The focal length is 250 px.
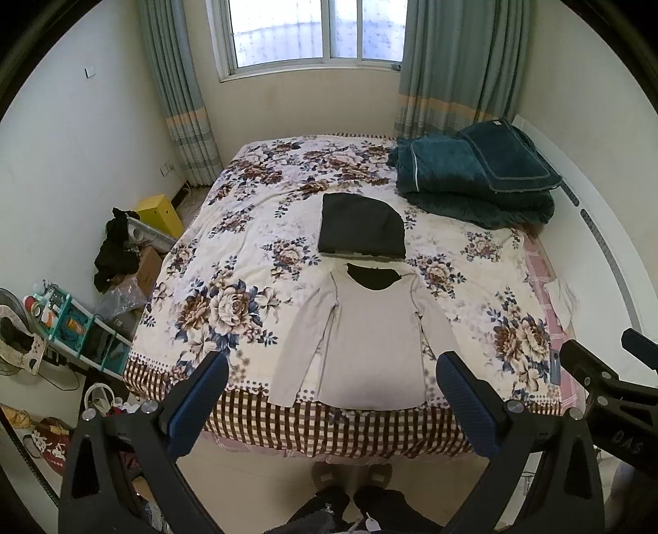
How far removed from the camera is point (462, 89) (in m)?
1.195

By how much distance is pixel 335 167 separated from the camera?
1287 millimetres

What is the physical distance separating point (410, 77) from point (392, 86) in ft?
0.589

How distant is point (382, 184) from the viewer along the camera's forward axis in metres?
1.197

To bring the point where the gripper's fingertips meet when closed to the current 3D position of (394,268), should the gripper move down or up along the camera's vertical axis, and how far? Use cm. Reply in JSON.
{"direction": "up", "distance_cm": 6.9}

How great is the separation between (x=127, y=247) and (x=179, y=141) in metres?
1.064

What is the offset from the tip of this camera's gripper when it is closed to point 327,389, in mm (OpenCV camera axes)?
(-10, 280, 534)

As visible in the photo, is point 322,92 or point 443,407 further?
point 322,92

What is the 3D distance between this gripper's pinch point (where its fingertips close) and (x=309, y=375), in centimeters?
61.5

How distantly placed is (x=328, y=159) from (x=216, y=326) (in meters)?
1.071

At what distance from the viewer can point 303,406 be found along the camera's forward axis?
63.8cm

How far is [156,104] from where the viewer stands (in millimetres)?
1317

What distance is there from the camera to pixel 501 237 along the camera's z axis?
1008mm

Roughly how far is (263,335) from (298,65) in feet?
6.014

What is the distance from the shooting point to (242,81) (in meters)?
1.377

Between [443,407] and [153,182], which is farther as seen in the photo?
[153,182]

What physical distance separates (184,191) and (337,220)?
6.235 feet

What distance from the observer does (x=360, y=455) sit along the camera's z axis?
58.3 cm

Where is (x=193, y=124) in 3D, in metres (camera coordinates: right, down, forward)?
(-1.118, -1.237, 1.535)

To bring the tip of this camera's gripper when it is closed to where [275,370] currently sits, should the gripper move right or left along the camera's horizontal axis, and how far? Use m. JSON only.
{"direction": "left", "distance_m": 0.164}

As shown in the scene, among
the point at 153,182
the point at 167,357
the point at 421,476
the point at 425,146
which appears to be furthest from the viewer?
the point at 153,182

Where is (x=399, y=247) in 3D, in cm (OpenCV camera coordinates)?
(24.1, -10.9, 87.1)

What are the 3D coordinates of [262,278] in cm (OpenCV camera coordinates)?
(-24.9, 0.4, 89.4)

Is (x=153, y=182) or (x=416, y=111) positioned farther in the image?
(x=153, y=182)

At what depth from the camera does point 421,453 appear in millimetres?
560

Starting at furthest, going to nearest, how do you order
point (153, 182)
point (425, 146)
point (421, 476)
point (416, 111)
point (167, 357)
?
point (153, 182) > point (416, 111) > point (425, 146) > point (421, 476) > point (167, 357)

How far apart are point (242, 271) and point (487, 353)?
93.6 centimetres
